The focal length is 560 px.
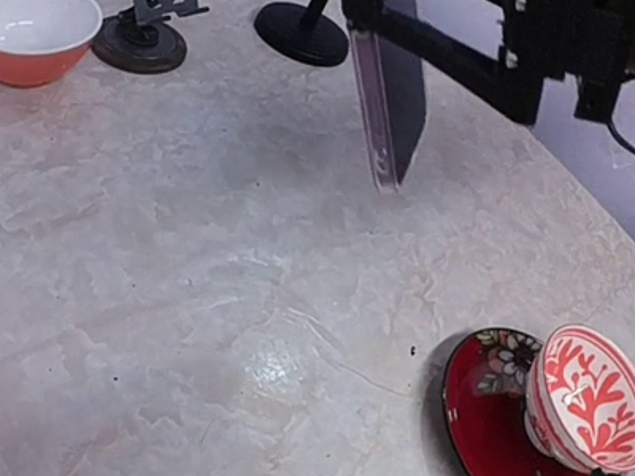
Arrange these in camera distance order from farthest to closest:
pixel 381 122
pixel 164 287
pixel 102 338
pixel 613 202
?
1. pixel 613 202
2. pixel 164 287
3. pixel 102 338
4. pixel 381 122

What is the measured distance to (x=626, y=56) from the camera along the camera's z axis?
159 millimetres

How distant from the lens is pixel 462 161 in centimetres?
58.6

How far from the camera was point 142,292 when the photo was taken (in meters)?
0.333

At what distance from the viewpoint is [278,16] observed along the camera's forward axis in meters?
0.605

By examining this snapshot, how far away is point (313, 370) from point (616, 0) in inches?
10.69

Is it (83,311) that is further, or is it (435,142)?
(435,142)

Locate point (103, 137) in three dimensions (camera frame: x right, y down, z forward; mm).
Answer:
(-162, -76, 399)

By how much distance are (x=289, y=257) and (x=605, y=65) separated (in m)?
0.271

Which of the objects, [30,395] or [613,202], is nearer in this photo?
[30,395]

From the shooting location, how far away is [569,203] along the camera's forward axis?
633 millimetres

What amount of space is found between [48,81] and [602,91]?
392mm

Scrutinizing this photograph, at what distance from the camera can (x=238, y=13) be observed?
59.7 cm

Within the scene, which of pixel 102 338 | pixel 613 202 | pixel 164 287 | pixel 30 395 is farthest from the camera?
pixel 613 202

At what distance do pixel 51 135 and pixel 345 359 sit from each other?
0.265 metres

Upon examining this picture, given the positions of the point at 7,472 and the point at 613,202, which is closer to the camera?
the point at 7,472

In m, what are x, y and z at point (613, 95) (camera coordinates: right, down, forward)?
(0.102, -0.049, 0.171)

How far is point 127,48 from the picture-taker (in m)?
0.461

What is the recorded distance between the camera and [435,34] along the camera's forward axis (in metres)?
0.186

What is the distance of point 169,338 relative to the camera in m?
0.321

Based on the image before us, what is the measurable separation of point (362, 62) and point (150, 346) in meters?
0.202

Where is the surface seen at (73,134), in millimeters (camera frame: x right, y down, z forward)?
(-182, -77, 388)

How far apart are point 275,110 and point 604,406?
0.379 metres
